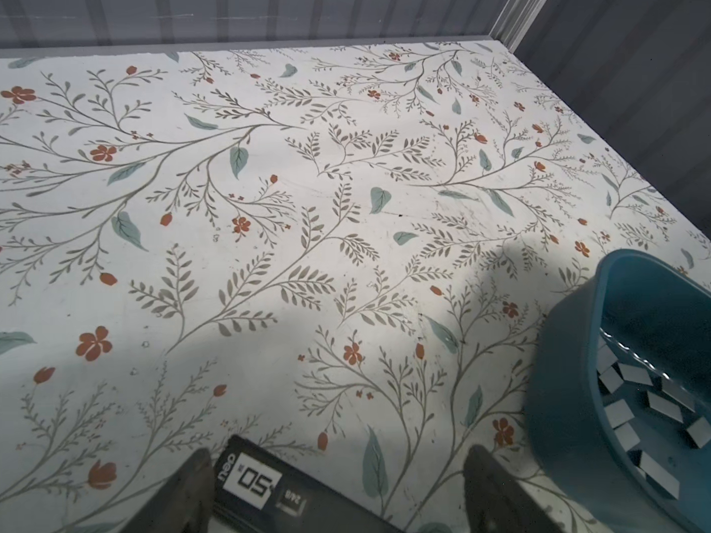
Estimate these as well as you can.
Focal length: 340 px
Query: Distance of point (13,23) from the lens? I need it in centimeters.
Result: 26.7 cm
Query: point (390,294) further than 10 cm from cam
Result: Yes
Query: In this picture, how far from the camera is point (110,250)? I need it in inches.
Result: 7.7 in
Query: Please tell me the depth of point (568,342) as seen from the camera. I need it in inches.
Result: 8.3 in
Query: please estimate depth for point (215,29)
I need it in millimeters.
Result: 353 mm
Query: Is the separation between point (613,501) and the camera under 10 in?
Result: Yes
